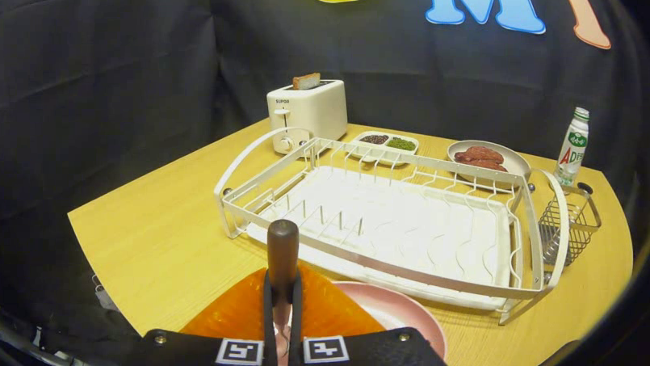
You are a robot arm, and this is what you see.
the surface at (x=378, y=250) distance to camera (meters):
0.318
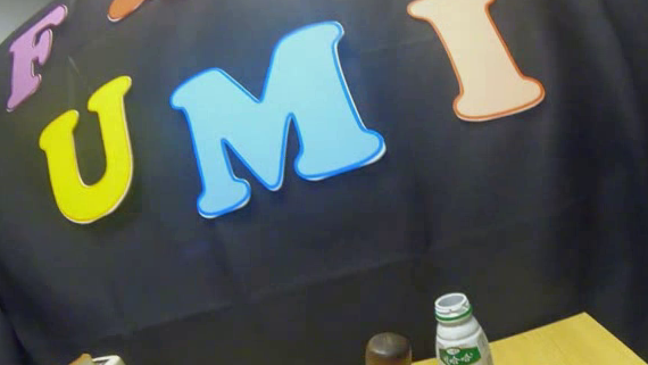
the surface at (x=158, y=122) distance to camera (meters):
0.679
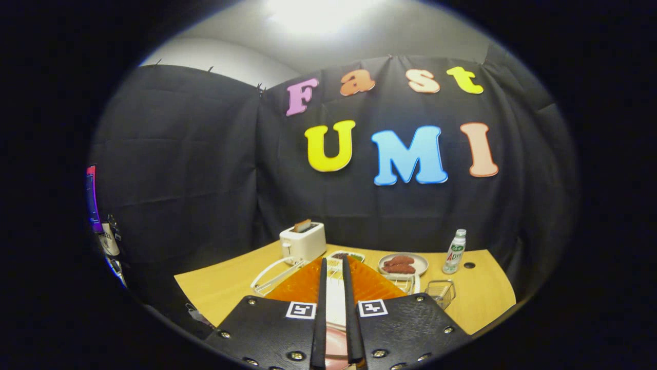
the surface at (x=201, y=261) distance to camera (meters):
0.691
